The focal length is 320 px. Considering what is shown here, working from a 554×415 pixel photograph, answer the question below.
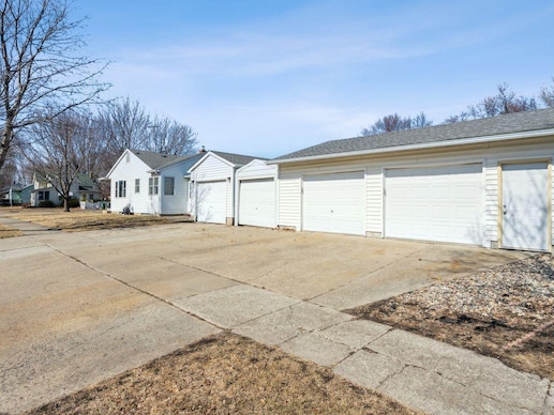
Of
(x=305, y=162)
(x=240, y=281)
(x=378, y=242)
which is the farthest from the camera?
(x=305, y=162)

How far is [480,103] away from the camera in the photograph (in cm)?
2760

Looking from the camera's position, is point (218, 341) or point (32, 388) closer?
point (32, 388)

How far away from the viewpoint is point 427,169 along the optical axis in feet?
29.7

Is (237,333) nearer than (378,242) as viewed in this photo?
Yes

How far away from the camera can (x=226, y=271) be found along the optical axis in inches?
252

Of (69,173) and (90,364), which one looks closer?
(90,364)

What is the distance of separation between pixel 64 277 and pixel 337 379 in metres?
5.80

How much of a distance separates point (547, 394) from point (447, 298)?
215 cm

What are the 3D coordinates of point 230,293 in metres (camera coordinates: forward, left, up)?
(4.94, 0.69, -1.30)

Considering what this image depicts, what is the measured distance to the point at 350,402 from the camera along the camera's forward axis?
87.9 inches

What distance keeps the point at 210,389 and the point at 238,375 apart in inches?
9.9

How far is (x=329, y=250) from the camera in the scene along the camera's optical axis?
324 inches

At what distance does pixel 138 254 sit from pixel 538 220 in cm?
966

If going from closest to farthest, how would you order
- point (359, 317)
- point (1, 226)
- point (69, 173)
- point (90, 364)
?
point (90, 364), point (359, 317), point (1, 226), point (69, 173)

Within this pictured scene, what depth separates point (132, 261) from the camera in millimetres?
7503

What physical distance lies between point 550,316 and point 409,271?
2381mm

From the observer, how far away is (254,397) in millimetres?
2337

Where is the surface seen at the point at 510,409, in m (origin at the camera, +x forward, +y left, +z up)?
(2.10, -1.56, -1.35)

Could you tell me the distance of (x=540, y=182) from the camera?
7.15m

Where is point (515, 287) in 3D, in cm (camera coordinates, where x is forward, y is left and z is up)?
(480, -367, -122)

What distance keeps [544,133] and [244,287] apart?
23.4 ft

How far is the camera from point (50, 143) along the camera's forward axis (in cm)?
2455
